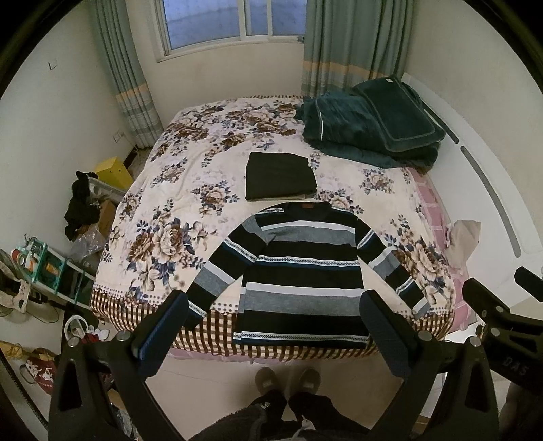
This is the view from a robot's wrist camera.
Check whether the width of the black garment located at (274, 175) is under 40 cm. True or false? -> true
Need the farther of the striped sweater and the dark garment located at (379, 118) from the camera. -> dark garment
